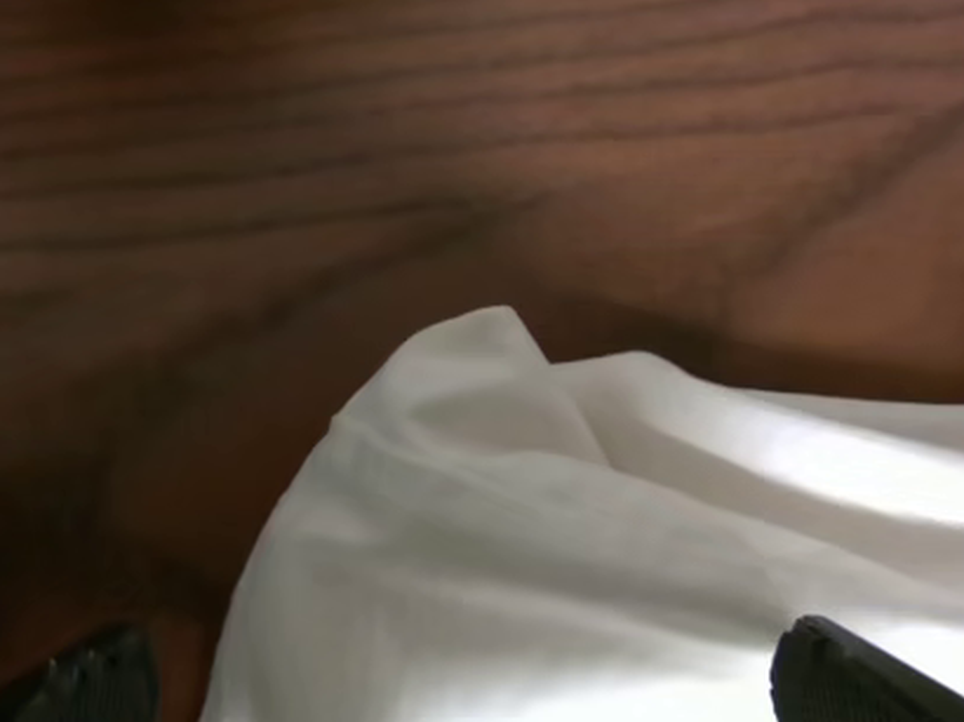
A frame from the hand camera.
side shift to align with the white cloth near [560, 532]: 0.016 metres to the right
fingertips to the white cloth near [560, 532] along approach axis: 0.033 metres
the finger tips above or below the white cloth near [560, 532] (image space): below
